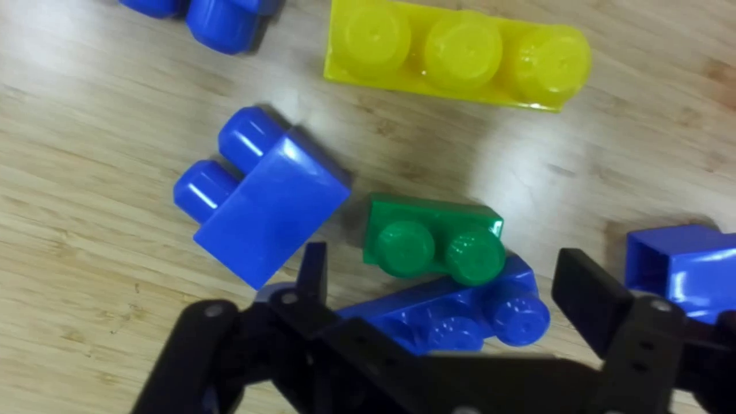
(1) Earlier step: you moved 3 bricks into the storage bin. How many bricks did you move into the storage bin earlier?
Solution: 3 bricks
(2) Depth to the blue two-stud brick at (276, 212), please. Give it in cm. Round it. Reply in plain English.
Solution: I'd estimate 18 centimetres.
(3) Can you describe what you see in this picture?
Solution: Blue, green and yellow plastic toy bricks lie scattered on a light wooden surface, with black gripper fingers at the bottom of the view.
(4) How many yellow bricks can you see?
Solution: There is one yellow brick.
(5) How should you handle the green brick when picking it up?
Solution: Close the gripper gently on its opposite sides and lift it straight up, taking care not to bump the blue brick beside it.
